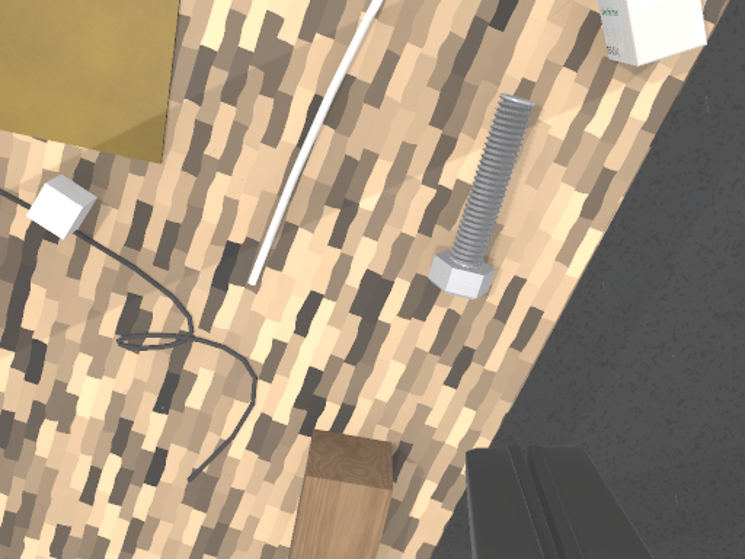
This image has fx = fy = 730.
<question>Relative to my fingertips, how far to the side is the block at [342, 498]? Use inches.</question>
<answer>For the block at [342, 498]: 1.6 in to the left.</answer>
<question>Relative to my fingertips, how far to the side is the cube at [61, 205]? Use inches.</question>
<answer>For the cube at [61, 205]: 7.5 in to the left.</answer>
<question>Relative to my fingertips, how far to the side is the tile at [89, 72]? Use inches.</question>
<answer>For the tile at [89, 72]: 6.9 in to the left.</answer>
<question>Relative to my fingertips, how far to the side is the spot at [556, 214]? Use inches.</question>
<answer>For the spot at [556, 214]: 3.3 in to the right.</answer>
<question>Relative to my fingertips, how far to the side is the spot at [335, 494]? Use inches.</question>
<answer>For the spot at [335, 494]: 1.7 in to the left.</answer>
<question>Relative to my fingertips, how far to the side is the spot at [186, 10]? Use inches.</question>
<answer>For the spot at [186, 10]: 4.7 in to the left.</answer>
